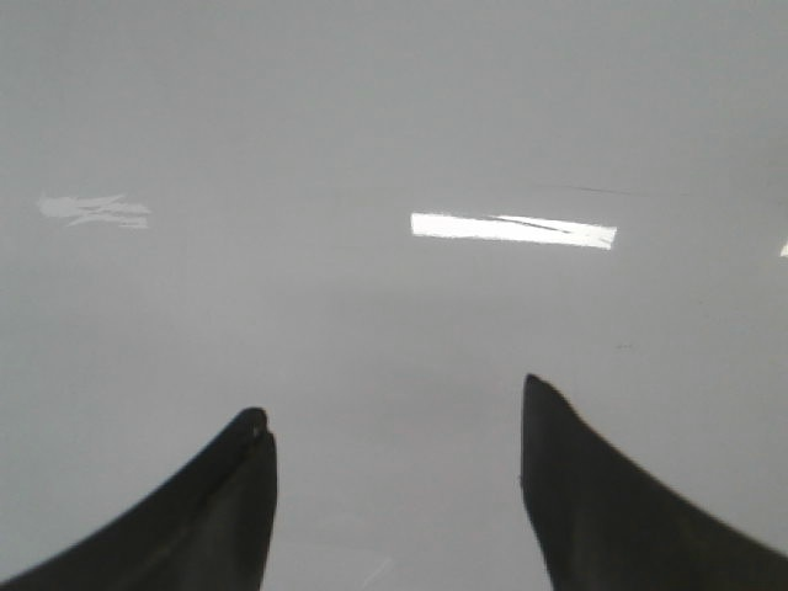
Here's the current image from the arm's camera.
the reflected light strip located at (515, 228) offset from gripper (L/R) ... Right 7.6 centimetres
end effector advance needed to reach the reflected light strip located at (515, 228) ... 28.1 centimetres
